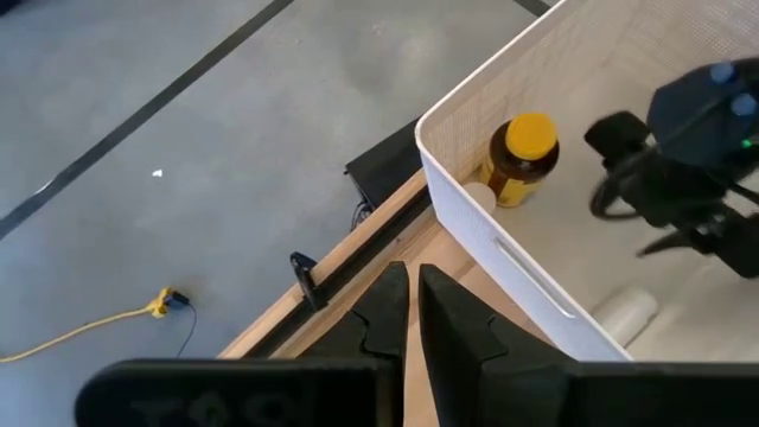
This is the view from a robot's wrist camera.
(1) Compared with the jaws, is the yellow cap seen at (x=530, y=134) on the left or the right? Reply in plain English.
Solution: Relative to the gripper, the yellow cap seen at (x=530, y=134) is on the right.
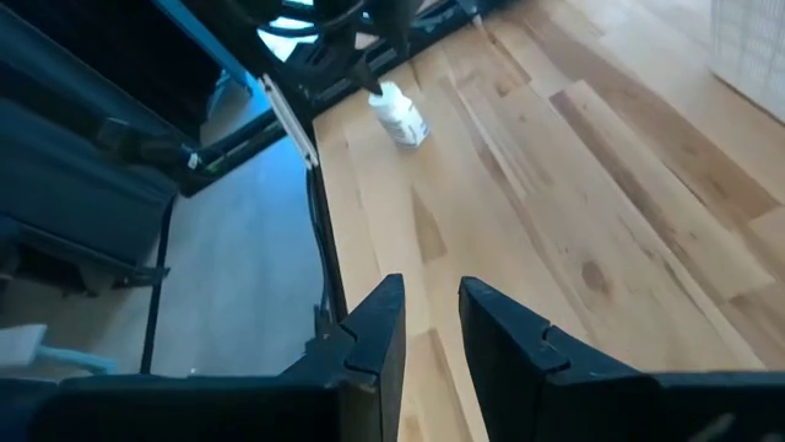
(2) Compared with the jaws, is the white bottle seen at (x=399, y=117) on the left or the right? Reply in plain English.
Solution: Relative to the gripper, the white bottle seen at (x=399, y=117) is on the left.
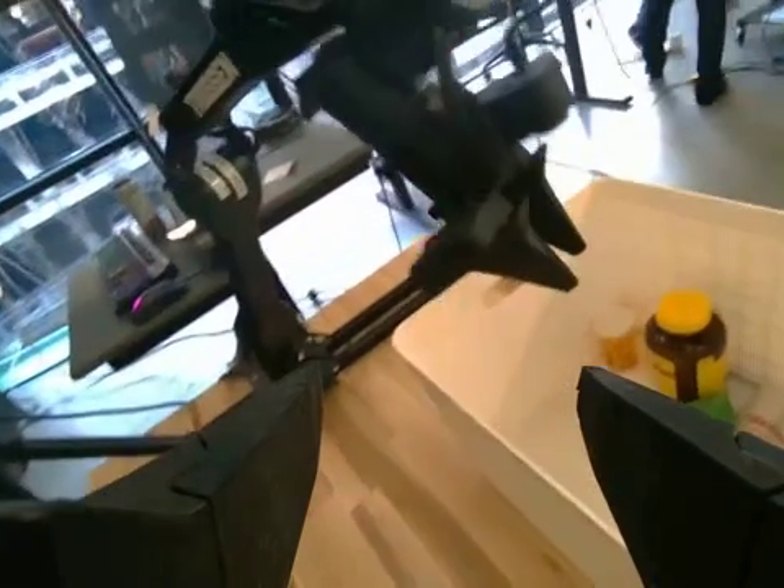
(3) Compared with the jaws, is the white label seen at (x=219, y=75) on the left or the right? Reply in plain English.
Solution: Relative to the gripper, the white label seen at (x=219, y=75) is on the left.
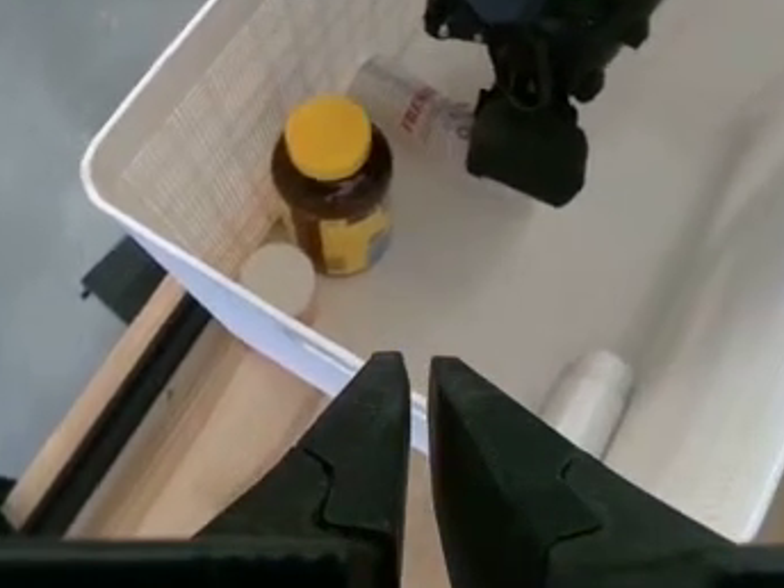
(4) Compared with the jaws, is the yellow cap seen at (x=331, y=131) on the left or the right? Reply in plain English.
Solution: Relative to the gripper, the yellow cap seen at (x=331, y=131) is on the left.
